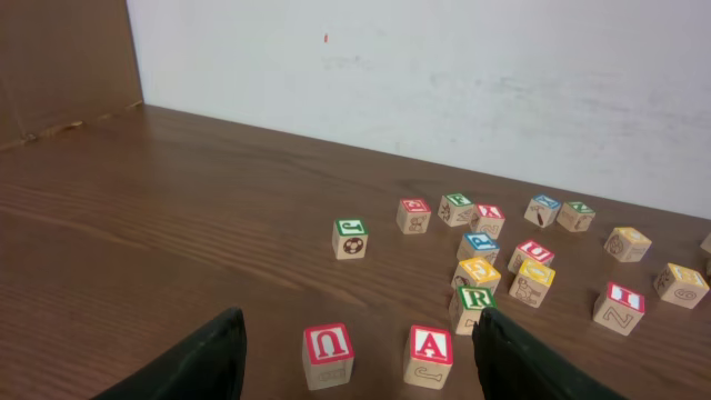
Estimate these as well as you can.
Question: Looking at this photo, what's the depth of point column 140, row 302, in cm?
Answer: 29.7

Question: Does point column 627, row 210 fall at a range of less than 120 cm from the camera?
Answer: Yes.

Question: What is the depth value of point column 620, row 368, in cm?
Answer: 30.1

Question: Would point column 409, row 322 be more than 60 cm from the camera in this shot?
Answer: No.

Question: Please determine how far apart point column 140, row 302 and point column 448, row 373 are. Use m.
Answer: 0.256

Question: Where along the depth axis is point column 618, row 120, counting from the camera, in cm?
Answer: 52.9

